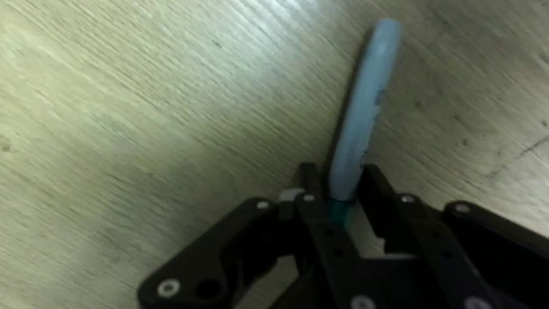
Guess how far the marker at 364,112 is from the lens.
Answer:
15.2 cm
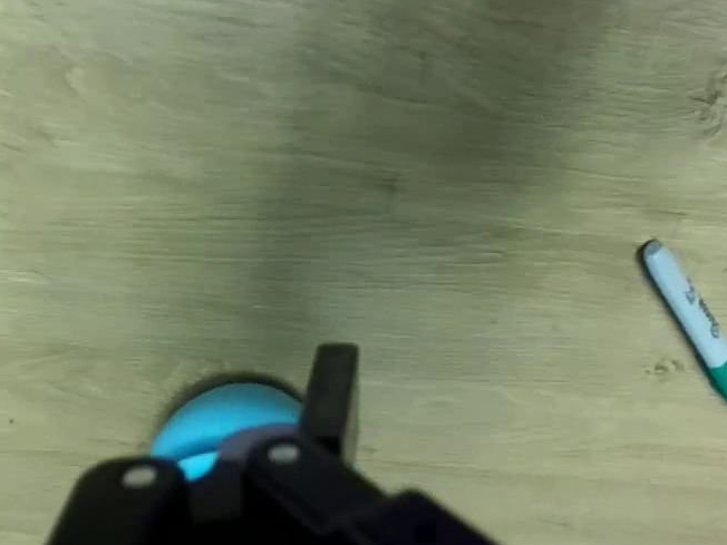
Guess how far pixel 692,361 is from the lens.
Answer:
46.7 cm
